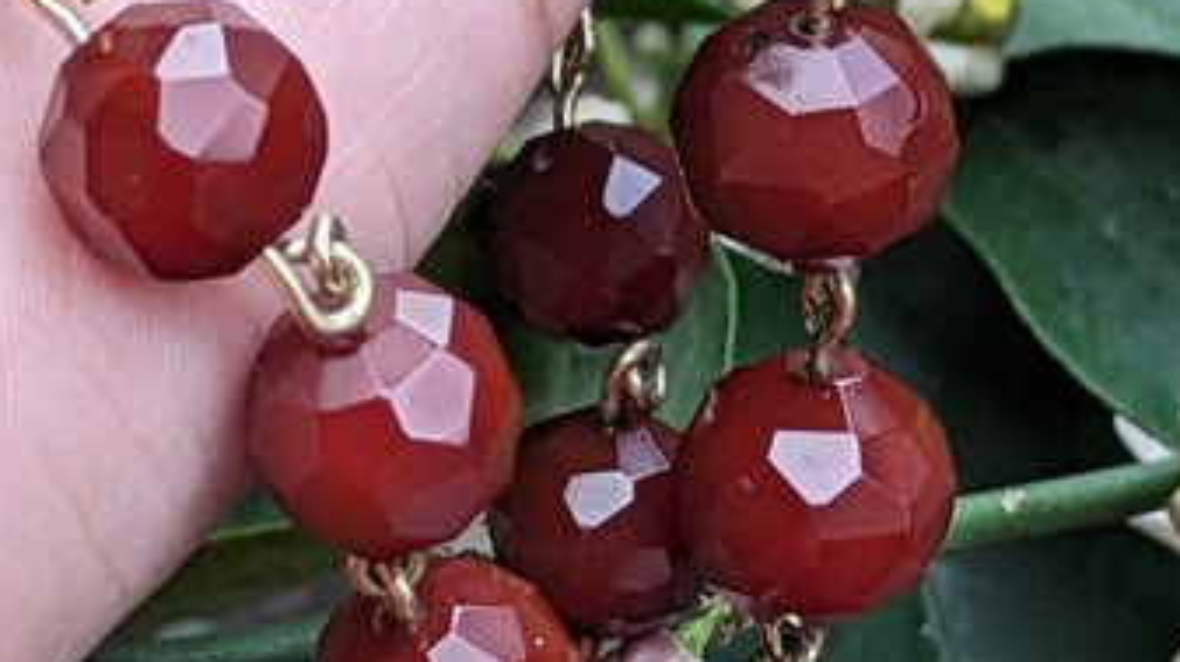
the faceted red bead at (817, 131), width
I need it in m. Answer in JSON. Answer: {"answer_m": 0.014}
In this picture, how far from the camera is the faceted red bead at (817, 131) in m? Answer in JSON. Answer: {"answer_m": 0.222}
